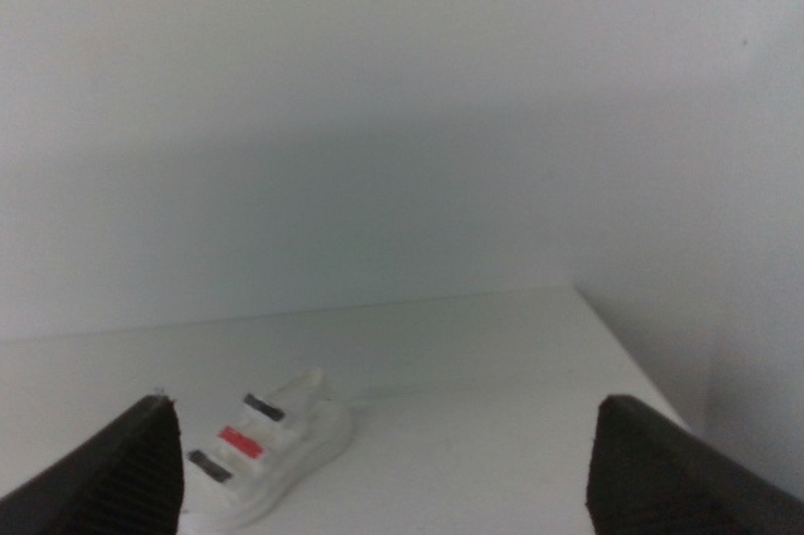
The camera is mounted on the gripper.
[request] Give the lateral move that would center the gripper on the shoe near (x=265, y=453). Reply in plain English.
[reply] Roughly 5.8 cm left for the shoe near (x=265, y=453).
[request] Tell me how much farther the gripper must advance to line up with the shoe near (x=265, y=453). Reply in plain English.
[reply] Approx. 24.7 cm.
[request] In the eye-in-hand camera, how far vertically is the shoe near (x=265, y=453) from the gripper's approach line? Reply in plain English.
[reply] Target offset 17.5 cm down.
